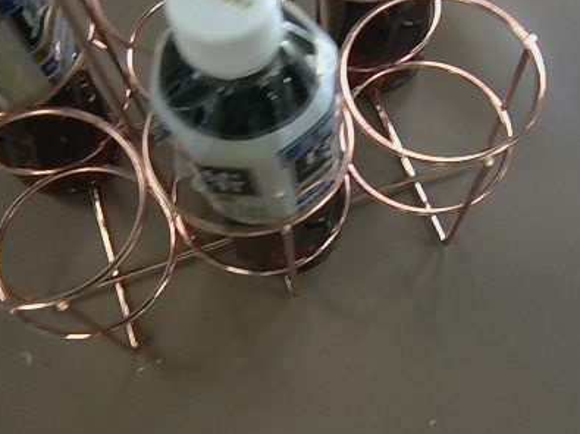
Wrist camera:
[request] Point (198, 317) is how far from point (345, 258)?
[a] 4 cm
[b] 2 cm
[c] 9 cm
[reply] [c] 9 cm
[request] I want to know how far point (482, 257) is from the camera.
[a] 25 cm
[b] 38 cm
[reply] [b] 38 cm
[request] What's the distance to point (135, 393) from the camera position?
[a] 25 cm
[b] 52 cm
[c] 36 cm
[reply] [c] 36 cm
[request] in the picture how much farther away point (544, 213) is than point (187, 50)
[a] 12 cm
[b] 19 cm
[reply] [b] 19 cm
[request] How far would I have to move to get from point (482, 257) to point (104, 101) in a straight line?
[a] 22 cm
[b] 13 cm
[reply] [a] 22 cm
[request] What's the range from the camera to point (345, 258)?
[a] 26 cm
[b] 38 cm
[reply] [b] 38 cm
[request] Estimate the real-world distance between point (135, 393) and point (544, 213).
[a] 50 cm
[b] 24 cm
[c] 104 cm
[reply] [b] 24 cm
